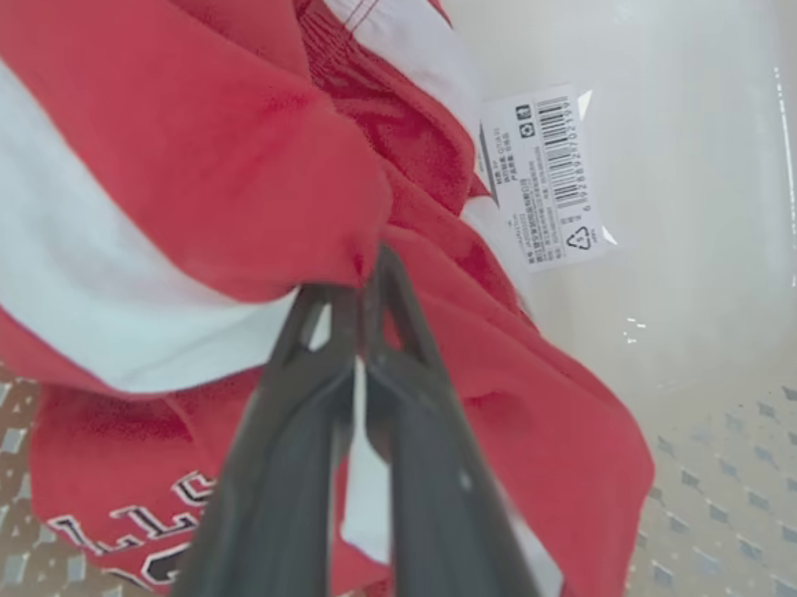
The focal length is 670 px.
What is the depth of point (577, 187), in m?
0.251
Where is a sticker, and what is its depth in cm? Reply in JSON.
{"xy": [548, 176], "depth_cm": 25.1}
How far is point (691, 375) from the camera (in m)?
0.237
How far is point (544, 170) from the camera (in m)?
0.250
